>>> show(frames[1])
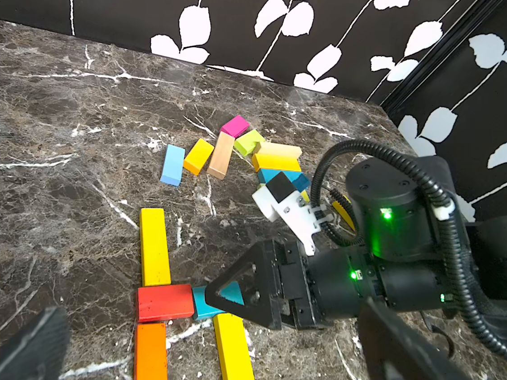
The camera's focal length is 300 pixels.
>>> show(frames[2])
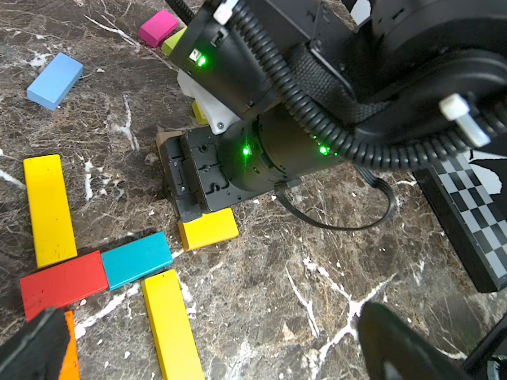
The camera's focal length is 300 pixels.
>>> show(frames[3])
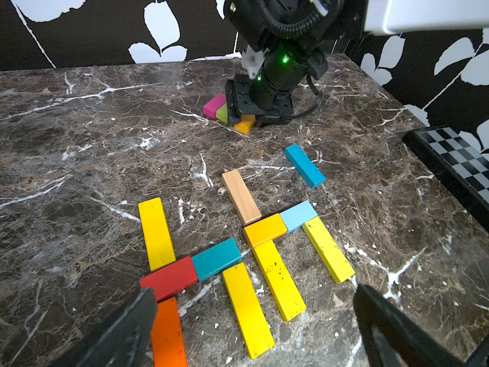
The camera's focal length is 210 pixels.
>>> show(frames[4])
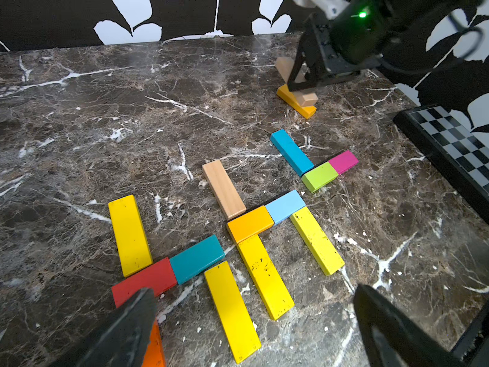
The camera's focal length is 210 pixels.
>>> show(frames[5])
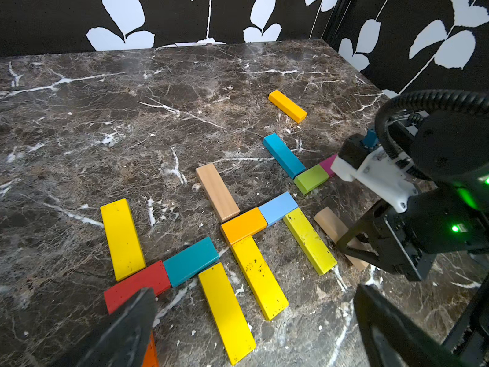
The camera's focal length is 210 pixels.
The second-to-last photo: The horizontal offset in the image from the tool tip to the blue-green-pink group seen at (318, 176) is 11.3 cm to the right.
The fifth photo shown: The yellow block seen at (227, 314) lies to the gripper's left.
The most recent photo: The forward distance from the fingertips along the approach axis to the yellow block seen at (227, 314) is 7.6 cm.
